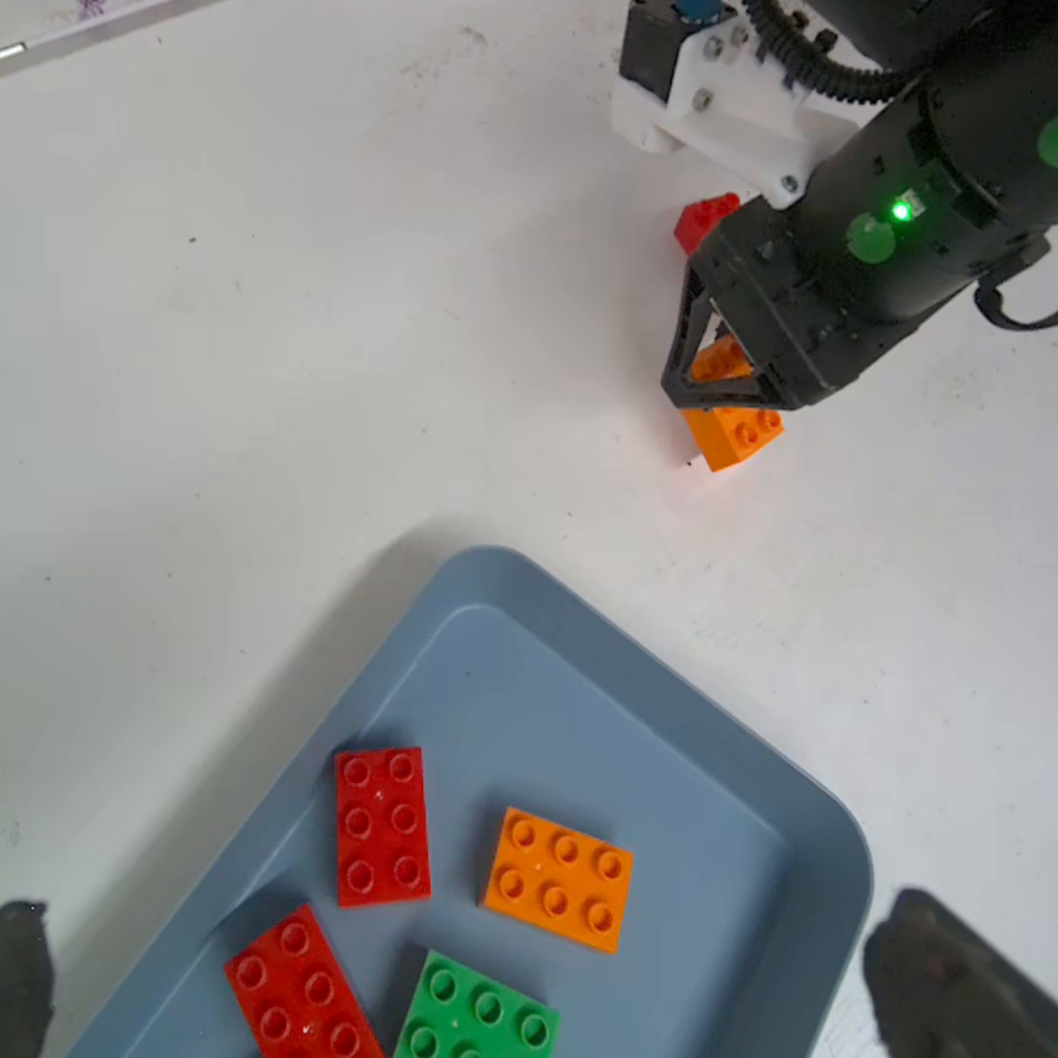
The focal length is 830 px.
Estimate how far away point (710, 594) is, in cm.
37.1
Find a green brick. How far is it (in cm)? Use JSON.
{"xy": [479, 1035], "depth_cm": 26.9}
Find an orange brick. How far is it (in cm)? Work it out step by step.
Position in the image: (561, 874)
Endpoints: (496, 857), (626, 905)
Span in the image = √((626 - 496)² + (905 - 857)²) = 139 px
True span ≈ 4.8 cm
Depth = focal length × true span / span in the image = 830 × 4.8 / 139 = 28.7 cm
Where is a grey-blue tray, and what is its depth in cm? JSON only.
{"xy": [553, 720], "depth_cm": 34.0}
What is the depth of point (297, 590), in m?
0.351
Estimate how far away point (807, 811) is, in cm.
31.3
